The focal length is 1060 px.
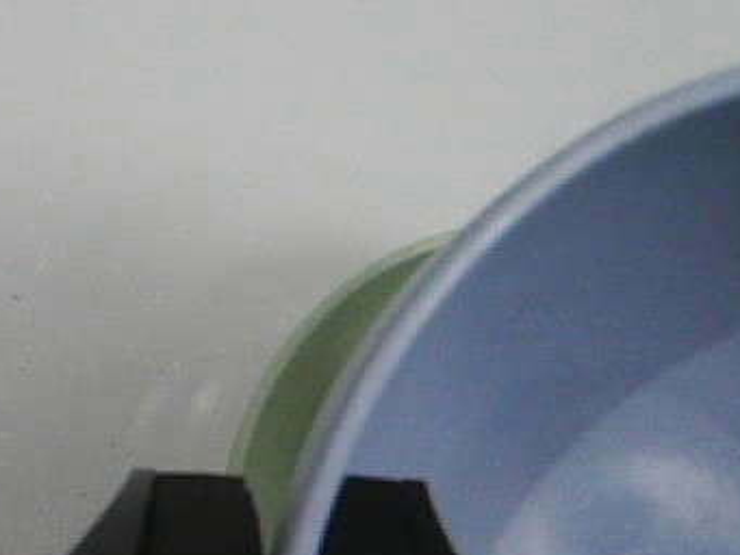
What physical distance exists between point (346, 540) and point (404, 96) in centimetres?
21.1

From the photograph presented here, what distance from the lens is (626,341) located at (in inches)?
6.26

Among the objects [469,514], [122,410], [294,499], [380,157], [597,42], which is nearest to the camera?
[294,499]

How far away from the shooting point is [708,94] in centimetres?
12.7

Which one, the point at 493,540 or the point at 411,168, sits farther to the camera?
the point at 411,168

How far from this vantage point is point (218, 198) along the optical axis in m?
0.280

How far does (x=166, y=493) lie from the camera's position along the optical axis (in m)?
0.109

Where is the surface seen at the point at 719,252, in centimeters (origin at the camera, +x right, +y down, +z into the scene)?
(4.8, -0.3, 15.2)

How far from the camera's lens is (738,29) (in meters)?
0.331

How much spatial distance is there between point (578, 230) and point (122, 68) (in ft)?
0.572

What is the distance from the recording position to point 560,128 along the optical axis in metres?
0.310

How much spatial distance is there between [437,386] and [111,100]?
164mm

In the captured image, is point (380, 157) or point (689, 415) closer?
point (689, 415)

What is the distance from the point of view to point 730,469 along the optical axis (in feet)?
0.561

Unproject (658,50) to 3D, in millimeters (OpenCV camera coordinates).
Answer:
(83, -66, 322)

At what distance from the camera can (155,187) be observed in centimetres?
27.6

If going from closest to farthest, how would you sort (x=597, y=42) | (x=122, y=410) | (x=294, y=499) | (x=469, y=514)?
(x=294, y=499) < (x=469, y=514) < (x=122, y=410) < (x=597, y=42)

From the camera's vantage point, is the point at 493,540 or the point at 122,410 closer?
the point at 493,540

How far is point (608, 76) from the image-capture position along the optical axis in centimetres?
31.7

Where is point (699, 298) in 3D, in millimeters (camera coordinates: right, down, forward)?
(47, 3, 158)

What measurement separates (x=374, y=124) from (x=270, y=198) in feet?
0.120

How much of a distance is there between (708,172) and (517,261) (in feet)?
0.085
